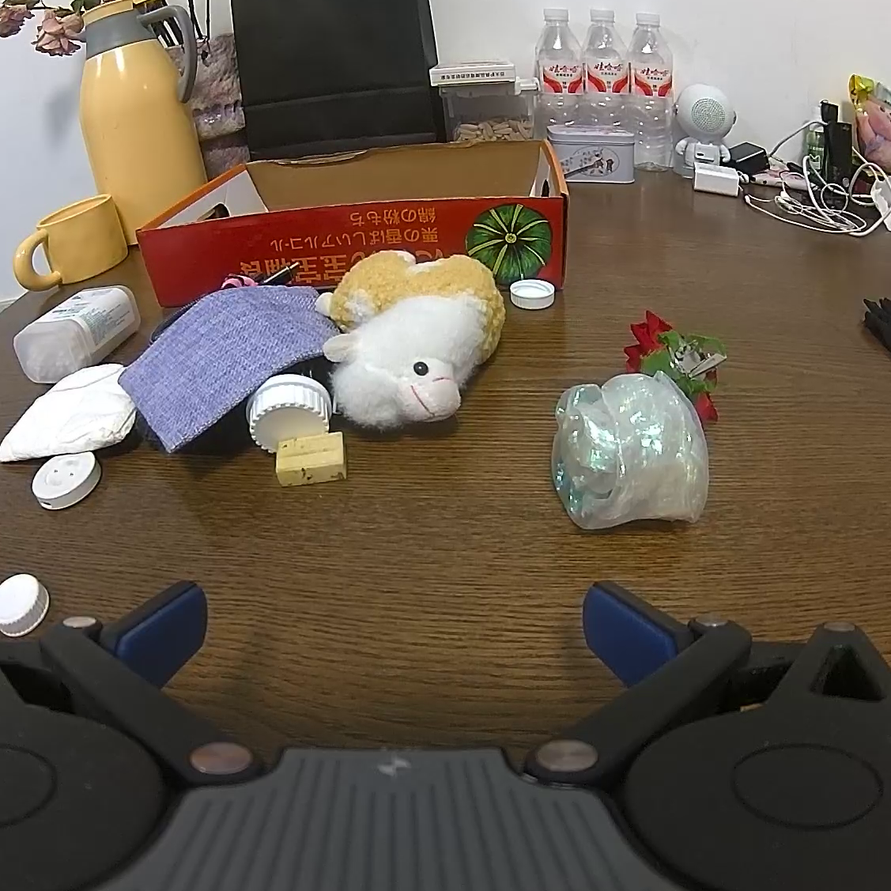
Question: If the photo is flipped horizontally, on which side of the yellow block at (310, 459) would the red artificial flower at (676, 356) appear: left or right?
Answer: left

Question: If the arm was aimed at the red artificial flower at (676, 356) but stopped at the yellow block at (310, 459), on which side of its target did it miss, left or right?
Answer: left

